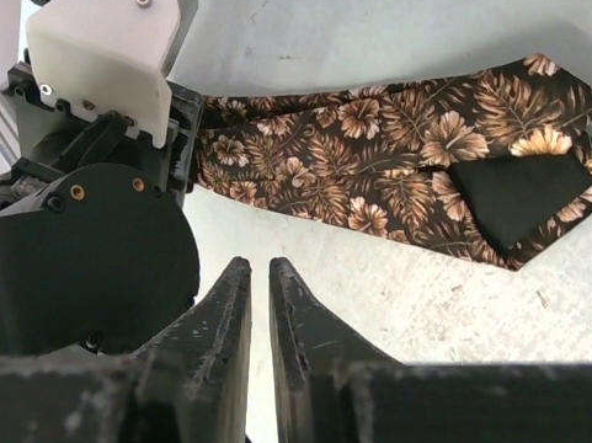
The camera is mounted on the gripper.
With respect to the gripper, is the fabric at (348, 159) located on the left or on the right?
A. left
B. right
B. right
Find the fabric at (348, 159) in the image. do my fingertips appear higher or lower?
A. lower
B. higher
A. lower
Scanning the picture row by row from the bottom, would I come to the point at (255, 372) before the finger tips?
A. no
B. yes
B. yes
